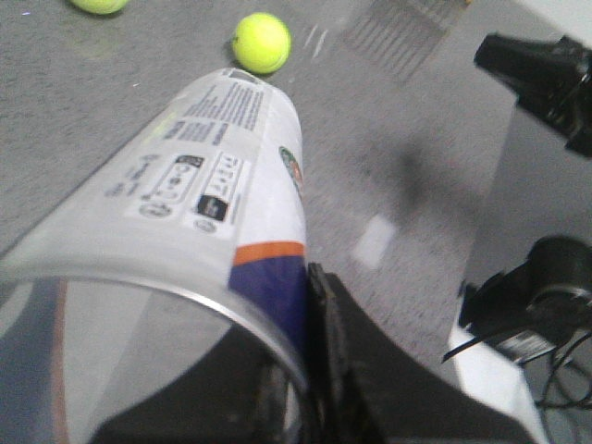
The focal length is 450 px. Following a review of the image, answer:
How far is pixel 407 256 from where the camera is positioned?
45.7cm

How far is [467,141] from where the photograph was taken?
0.65 m

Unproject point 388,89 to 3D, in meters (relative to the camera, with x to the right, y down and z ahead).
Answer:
(0.130, -0.160, 0.650)

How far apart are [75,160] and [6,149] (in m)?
0.05

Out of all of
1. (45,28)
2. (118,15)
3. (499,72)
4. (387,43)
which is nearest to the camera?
(499,72)

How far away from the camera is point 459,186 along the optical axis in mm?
572

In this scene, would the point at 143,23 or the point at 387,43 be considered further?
the point at 387,43

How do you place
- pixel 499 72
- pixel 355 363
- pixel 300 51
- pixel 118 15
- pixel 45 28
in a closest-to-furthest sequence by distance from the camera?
1. pixel 355 363
2. pixel 499 72
3. pixel 45 28
4. pixel 118 15
5. pixel 300 51

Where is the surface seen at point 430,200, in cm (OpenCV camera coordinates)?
(15.6, -0.1, 53.1)

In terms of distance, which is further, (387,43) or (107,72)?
(387,43)

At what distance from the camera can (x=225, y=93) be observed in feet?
0.58

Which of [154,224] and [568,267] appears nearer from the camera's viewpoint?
[154,224]

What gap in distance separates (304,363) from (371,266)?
1.129ft

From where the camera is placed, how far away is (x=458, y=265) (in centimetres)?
48.0

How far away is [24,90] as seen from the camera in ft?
1.28

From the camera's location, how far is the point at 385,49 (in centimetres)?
72.5

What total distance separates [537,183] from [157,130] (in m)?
0.73

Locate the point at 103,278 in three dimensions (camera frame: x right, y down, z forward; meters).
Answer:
(-0.034, 0.013, 0.080)

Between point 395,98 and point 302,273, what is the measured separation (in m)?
0.57

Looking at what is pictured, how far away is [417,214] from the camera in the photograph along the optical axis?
1.653 ft

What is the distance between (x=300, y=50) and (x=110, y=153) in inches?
12.83

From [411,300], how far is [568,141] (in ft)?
0.61

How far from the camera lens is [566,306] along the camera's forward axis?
44.9cm
